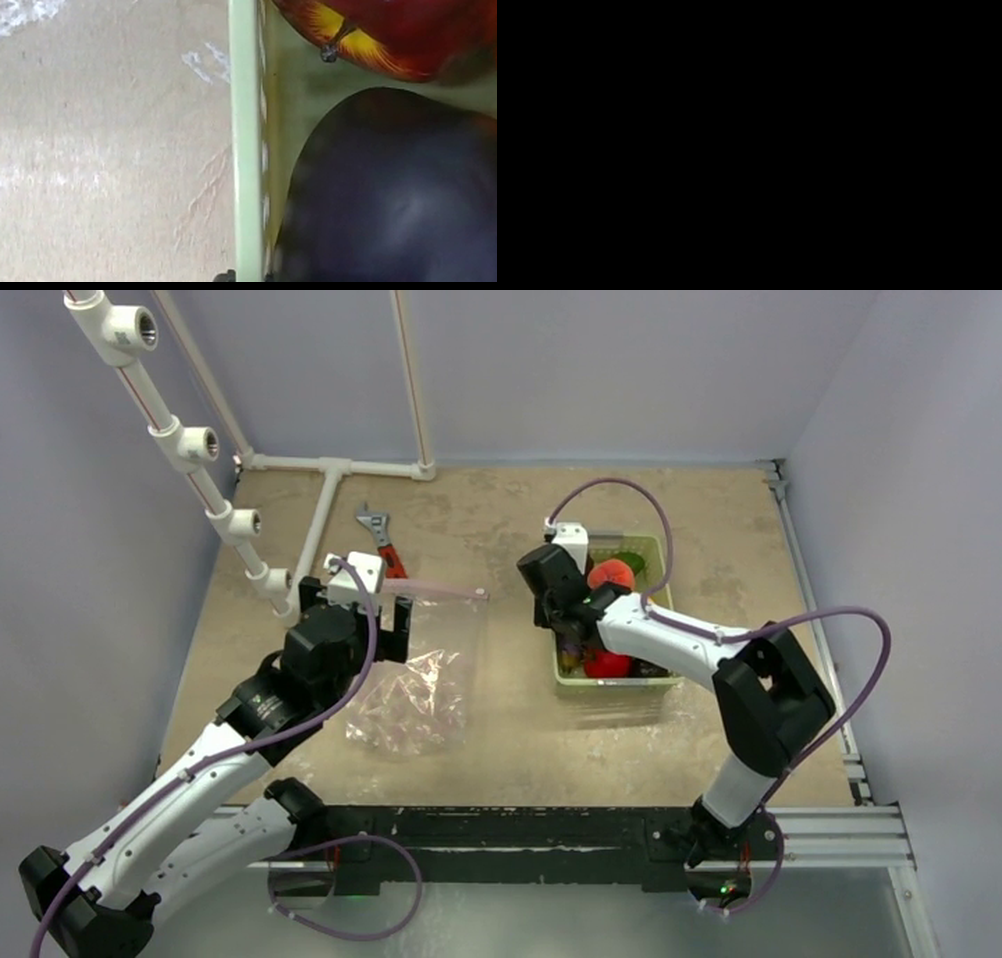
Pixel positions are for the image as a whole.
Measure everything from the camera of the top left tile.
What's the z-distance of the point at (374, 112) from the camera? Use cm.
Around 17.0 cm.
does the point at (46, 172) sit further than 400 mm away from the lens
No.
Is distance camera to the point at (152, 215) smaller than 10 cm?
No.
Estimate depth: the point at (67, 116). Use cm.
It's 22.1 cm away.
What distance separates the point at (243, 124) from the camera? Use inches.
Roughly 5.1 in.
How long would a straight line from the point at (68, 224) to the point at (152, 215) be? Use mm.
~31 mm
